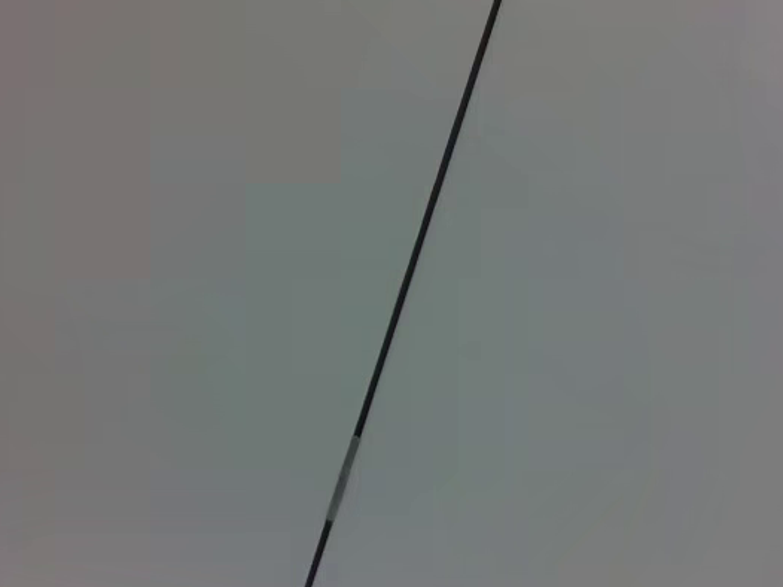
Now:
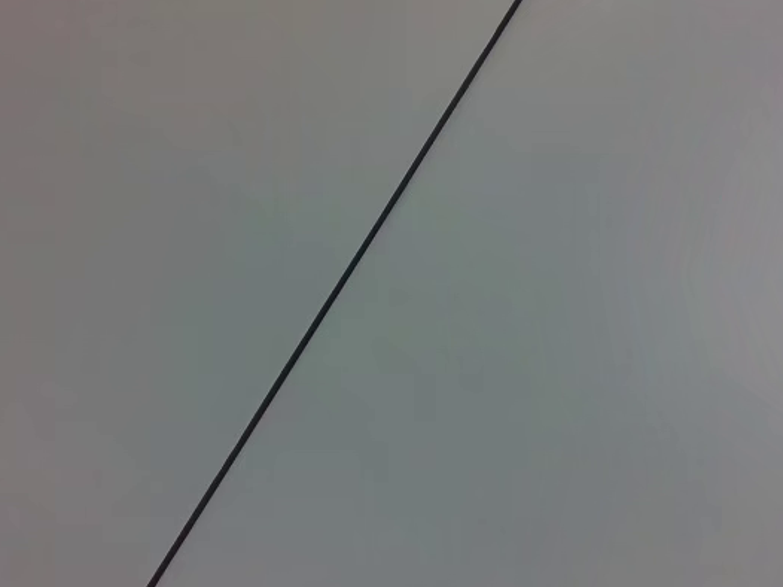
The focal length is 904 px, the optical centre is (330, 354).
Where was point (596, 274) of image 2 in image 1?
out of view
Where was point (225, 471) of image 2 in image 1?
[410, 269]
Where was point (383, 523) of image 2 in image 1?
[596, 281]
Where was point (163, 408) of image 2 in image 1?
[328, 221]
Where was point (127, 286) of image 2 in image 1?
[255, 101]
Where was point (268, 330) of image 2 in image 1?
[416, 104]
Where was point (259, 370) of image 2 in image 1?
[418, 152]
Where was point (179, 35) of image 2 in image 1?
out of view
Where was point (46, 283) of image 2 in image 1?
[174, 122]
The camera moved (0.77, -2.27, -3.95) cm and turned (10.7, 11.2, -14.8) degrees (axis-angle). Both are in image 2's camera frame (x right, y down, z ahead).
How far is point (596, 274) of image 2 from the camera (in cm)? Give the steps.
In image 1: out of view, so can't triangulate
Depth ≈ 56.8 cm
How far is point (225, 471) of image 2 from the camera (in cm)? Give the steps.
In image 1: (410, 269)
Lens distortion: small
Without the rotation = (410, 269) rotated by (-10.7, -11.2, 14.8) degrees = (231, 437)
Disparity in y = 437 - 471 = -34 px
Pixels from centre = 437 - 354 = 83 px
Depth = (focal length * move down - pixels from centre * move ahead) / disparity = (904 * (-2.27) - 83 * (-3.95)) / (-34) = (-2052.08 - (-327.85)) / (-34) = -1724.23 / (-34) = 50.7 cm
